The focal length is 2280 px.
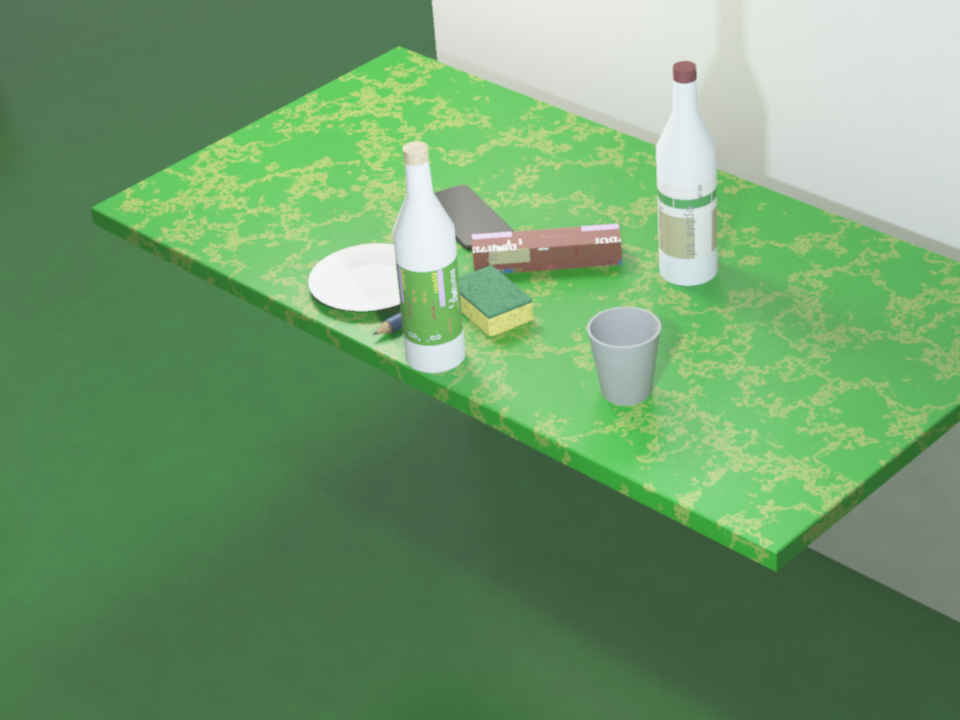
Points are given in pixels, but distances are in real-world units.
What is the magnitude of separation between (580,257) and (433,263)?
320mm

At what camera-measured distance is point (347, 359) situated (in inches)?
162.58

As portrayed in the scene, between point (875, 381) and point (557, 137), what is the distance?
75.2 cm

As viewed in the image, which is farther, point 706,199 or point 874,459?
point 706,199

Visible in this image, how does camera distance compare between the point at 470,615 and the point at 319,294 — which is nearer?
the point at 319,294

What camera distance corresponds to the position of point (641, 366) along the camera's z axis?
8.957 ft

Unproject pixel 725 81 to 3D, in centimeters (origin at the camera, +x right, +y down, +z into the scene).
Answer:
(35.2, -39.9, 326.1)

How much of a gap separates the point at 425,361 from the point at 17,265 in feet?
6.056

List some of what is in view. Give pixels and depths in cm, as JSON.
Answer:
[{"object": "sponge", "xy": [494, 301], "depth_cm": 291.7}, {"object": "phone", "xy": [469, 214], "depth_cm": 314.8}]

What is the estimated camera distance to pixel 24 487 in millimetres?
3879

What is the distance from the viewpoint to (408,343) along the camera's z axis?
9.343ft

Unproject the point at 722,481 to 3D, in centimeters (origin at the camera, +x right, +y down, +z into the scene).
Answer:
(28.0, 14.1, 263.2)

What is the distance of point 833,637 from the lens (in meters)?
3.430

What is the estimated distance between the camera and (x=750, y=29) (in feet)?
10.431

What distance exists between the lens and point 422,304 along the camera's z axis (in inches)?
110.10

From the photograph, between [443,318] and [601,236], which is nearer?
[443,318]

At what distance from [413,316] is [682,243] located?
0.380 m

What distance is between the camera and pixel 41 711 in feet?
11.206
